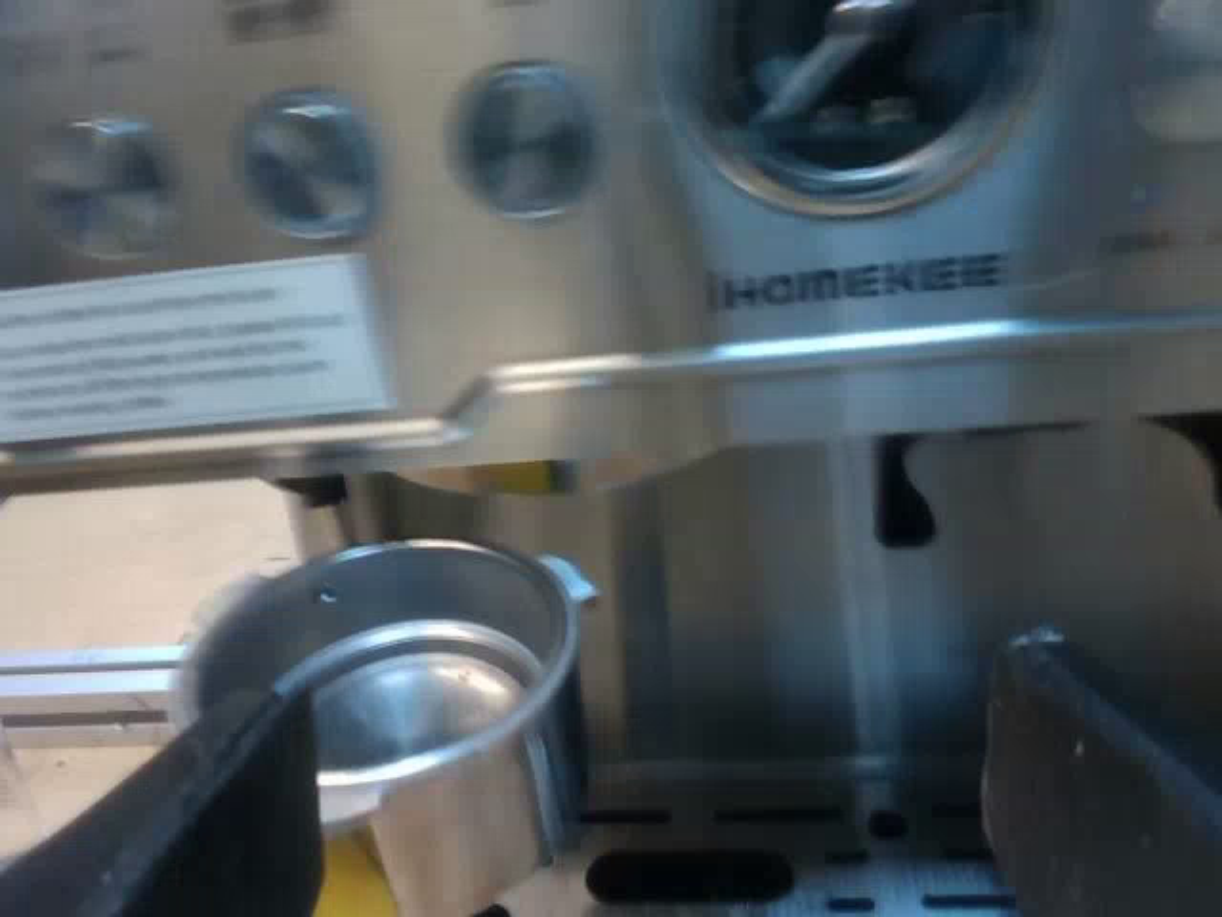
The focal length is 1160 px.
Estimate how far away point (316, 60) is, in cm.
15.2
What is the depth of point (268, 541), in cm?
62.9
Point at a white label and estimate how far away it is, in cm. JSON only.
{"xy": [182, 354], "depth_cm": 17.6}
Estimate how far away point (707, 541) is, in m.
0.321
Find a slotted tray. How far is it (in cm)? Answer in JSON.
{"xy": [764, 860], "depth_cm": 32.0}
